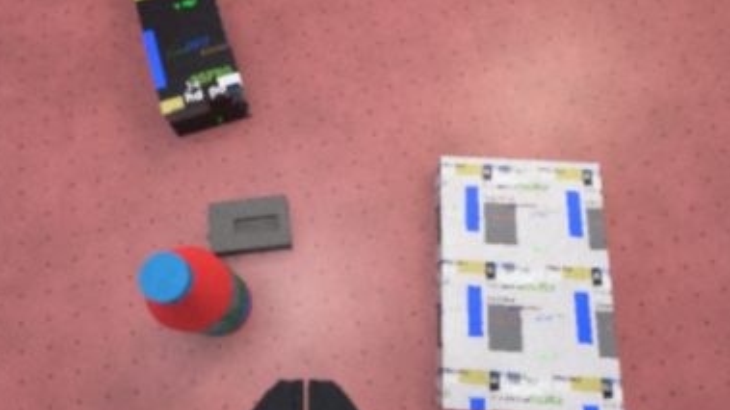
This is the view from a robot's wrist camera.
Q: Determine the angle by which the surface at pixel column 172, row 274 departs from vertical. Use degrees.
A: Around 90 deg.
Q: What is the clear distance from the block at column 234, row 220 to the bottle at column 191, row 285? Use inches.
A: Around 0.5 inches.
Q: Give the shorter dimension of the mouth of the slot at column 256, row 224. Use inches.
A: Around 0.6 inches.
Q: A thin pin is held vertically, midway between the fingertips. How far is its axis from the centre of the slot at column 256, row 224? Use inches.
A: Around 5.4 inches.
